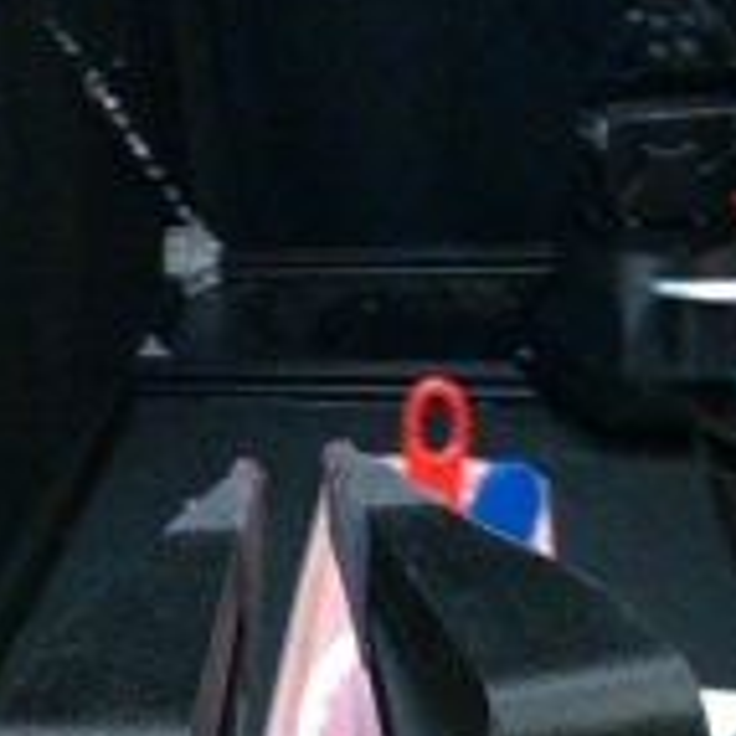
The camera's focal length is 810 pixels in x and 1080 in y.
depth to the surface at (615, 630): 83mm
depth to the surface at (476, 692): 80mm
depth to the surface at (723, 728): 398mm
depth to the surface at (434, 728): 112mm
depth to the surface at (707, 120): 542mm
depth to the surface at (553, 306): 626mm
